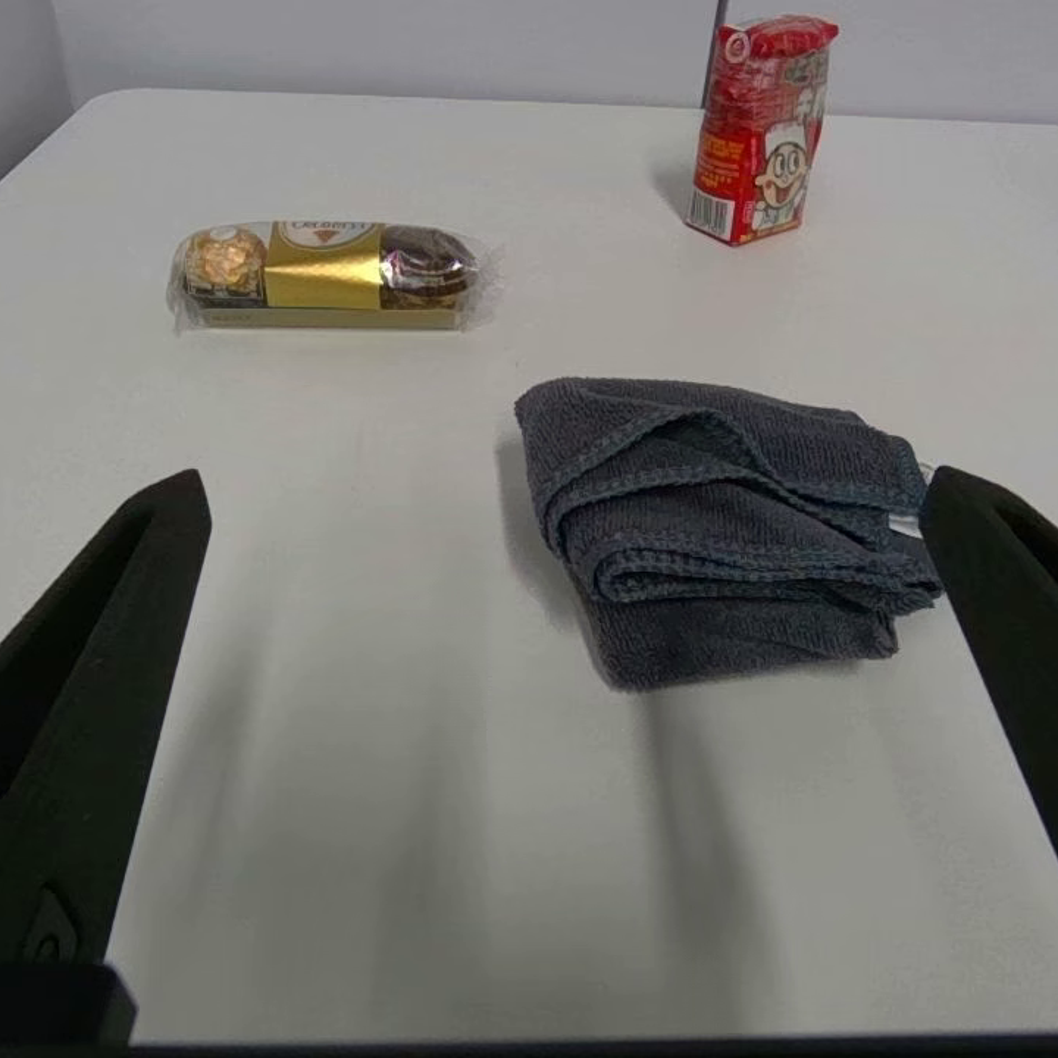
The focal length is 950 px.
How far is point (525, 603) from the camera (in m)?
0.262
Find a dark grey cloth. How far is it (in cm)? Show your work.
Pixel: (717, 494)
Edges: (712, 385), (751, 670)
Span in pixels = √((751 − 712)² + (670 − 385)²) = 288 px
Physical span ≈ 7.8 cm
Distance = focal length × physical span / span in pixels = 950 × 7.8 / 288 = 25.7 cm
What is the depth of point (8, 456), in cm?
30.7
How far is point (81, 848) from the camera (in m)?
0.081
